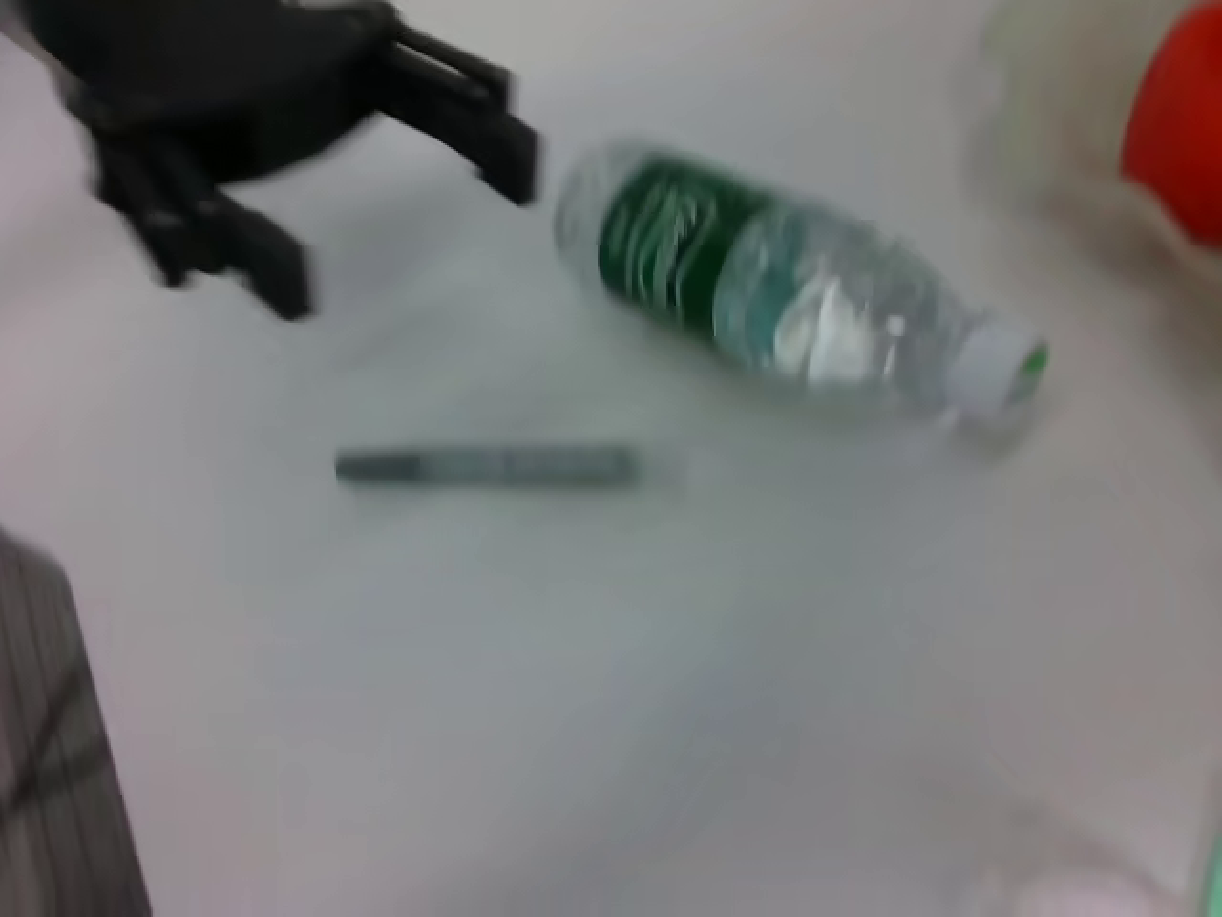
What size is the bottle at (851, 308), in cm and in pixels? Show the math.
True size ≈ 18.1 cm
Edge pixels: (557, 207), (1041, 374)
Apparent size = √((1041 - 557)² + (374 - 207)²) = 512 px
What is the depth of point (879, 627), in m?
0.35
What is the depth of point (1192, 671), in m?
0.32
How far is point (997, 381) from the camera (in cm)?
34.0
